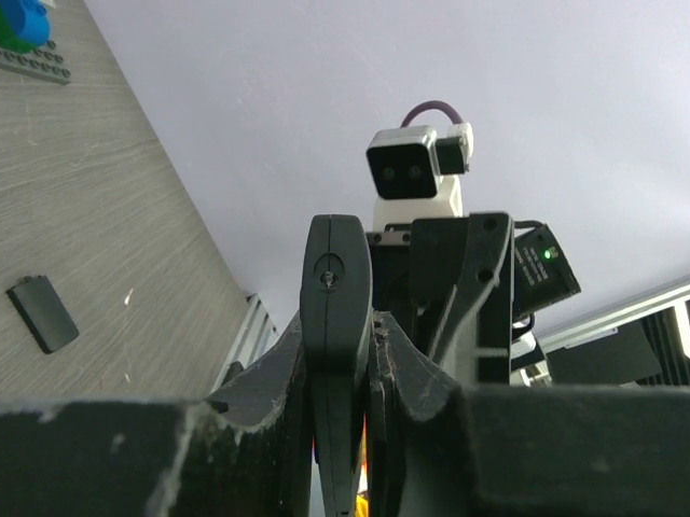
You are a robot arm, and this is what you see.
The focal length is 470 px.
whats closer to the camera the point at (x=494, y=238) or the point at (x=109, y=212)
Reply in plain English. The point at (x=494, y=238) is closer to the camera.
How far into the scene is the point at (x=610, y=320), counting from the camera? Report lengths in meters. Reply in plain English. I'd estimate 0.837 m.
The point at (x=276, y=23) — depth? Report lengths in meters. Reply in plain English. The point at (x=276, y=23) sits about 0.692 m away.
